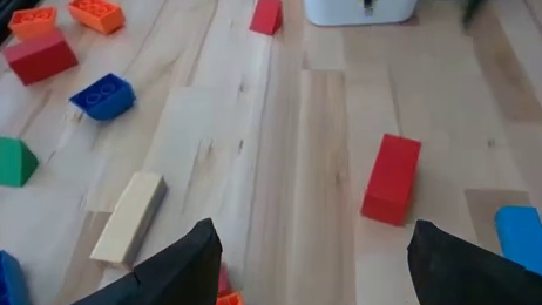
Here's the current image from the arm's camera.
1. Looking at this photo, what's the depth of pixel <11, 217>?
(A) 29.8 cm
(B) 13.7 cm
A
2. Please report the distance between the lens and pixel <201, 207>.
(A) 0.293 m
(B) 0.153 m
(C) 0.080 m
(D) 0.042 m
A
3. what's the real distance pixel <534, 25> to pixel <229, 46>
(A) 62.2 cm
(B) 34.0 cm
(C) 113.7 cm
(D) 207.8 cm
B
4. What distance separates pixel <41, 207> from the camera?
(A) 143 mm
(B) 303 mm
B
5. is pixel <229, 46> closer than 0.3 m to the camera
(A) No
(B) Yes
A
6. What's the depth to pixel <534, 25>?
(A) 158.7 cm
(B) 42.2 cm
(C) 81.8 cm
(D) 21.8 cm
B
